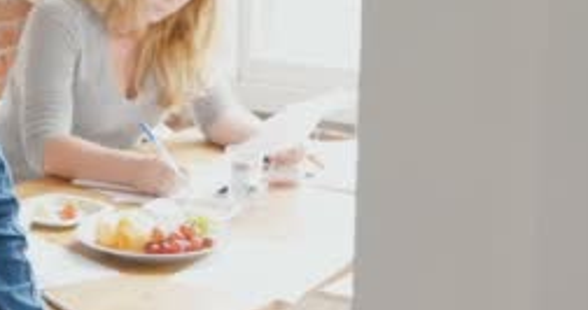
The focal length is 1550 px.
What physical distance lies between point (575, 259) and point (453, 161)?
0.06 meters

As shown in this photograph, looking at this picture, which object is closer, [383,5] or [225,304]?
[383,5]

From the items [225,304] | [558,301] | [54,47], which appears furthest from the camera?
[54,47]

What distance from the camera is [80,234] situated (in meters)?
2.68

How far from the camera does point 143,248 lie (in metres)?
2.61

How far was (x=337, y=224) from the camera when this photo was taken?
114 inches

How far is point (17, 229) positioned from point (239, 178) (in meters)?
1.25

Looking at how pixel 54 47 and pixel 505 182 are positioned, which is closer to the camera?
pixel 505 182

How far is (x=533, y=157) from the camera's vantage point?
63 cm

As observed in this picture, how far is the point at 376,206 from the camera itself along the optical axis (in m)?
0.67

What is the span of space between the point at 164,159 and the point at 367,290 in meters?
2.39

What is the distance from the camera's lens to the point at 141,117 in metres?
3.29

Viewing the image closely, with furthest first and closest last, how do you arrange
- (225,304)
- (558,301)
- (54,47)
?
(54,47) > (225,304) > (558,301)

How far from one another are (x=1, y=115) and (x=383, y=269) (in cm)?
269

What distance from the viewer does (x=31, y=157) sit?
3113 millimetres

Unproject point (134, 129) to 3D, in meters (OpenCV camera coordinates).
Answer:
(-0.34, -0.05, 3.28)

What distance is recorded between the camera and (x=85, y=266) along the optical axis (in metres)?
2.58

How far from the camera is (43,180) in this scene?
310 centimetres

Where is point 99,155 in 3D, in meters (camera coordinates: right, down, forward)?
(-0.38, 0.00, 3.04)

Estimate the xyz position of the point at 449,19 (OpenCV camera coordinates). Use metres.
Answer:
(0.06, -0.05, 0.63)

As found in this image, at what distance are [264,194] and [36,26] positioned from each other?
583 millimetres

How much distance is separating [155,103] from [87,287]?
34.5 inches

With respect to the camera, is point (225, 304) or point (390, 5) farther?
point (225, 304)
